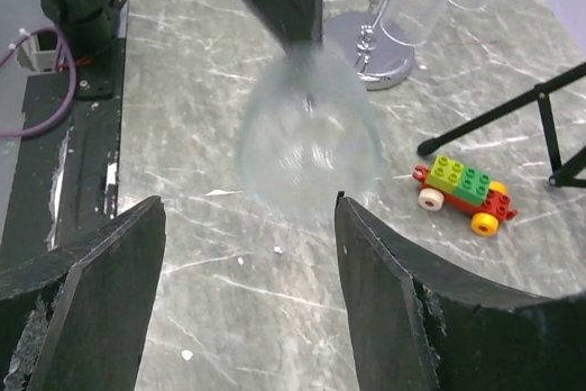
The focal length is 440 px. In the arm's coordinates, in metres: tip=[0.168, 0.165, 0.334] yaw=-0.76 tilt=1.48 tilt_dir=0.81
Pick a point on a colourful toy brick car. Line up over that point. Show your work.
Colourful toy brick car: pixel (451, 183)
Where the gripper would land: (239, 367)
Gap right in the image ≈ 0.227 m
Gap up in the image ≈ 0.182 m
Image right, in the arm's axes = (cos(yaw), sin(yaw)) = (cos(-0.76), sin(-0.76)) = (0.725, -0.689)
Image up, in the arm's axes = (-sin(yaw), cos(yaw)) = (0.689, 0.725)
Move = gap right · image right + gap up · image up = 0.227 · (0.725, -0.689) + 0.182 · (0.689, 0.725) = (0.290, -0.024) m
New position = tip + move = (0.168, 0.165) + (0.290, -0.024) = (0.458, 0.141) m
Length of the move = √(0.290² + (-0.024)²) = 0.291 m
Lined up before moving (within 0.02 m)? 0.291 ≥ 0.02, so no
